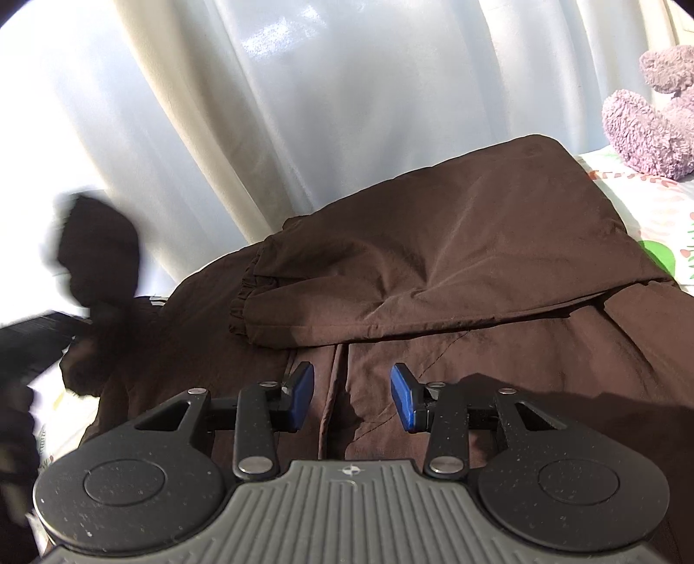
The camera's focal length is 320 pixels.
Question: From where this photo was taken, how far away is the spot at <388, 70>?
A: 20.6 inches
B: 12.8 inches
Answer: B: 12.8 inches

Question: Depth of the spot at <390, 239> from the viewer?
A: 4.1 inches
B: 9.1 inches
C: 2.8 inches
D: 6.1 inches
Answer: B: 9.1 inches

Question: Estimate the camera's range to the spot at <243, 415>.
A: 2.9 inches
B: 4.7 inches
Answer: A: 2.9 inches

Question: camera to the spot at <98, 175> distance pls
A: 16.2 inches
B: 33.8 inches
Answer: A: 16.2 inches

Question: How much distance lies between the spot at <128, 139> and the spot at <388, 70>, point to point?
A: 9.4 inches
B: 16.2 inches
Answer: B: 16.2 inches

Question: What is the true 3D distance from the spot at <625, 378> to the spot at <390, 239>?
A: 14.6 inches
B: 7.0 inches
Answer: B: 7.0 inches

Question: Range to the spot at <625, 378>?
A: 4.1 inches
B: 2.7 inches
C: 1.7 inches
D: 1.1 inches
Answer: A: 4.1 inches

